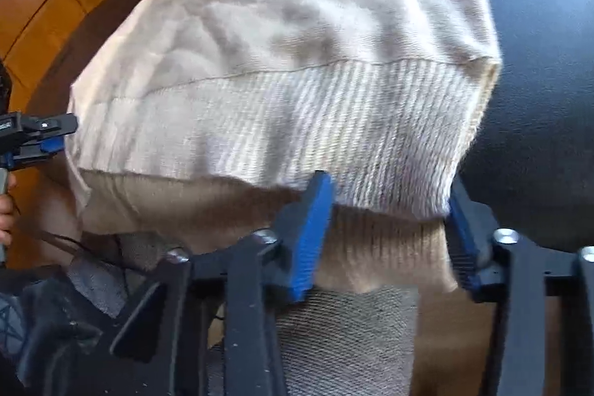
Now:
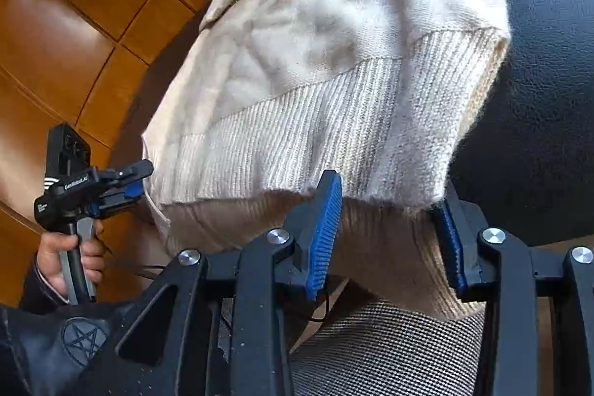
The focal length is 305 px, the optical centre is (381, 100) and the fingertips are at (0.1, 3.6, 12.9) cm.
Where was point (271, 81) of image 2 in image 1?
[227, 58]
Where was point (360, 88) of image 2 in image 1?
[335, 87]
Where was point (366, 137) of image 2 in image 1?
[339, 136]
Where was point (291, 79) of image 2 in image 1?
[251, 62]
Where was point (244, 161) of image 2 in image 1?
[186, 139]
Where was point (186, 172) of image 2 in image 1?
[112, 138]
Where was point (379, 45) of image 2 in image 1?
[357, 47]
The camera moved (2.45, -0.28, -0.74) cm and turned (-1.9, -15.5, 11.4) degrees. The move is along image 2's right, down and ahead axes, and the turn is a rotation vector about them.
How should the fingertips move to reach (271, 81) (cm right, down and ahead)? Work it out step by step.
In image 1: (227, 58)
Lens distortion: too large to triangulate
Depth by eye ≈ 21.7 cm
Right of the camera ≈ -8.3 cm
Down from the camera ≈ -1.4 cm
From the fingertips = (right, down, depth) − fingertips = (-8.3, -1.4, 21.7) − (0.1, 3.6, 12.9) = (-8.4, -5.0, 8.8) cm
Would closing now pinch that exact spot? no
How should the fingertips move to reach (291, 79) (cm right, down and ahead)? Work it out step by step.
In image 1: (251, 62)
Lens distortion: too large to triangulate
Depth by eye ≈ 20.1 cm
Right of the camera ≈ -6.1 cm
Down from the camera ≈ -1.4 cm
From the fingertips = (right, down, depth) − fingertips = (-6.1, -1.4, 20.1) − (0.1, 3.6, 12.9) = (-6.2, -5.0, 7.2) cm
Would closing now pinch that exact spot? no
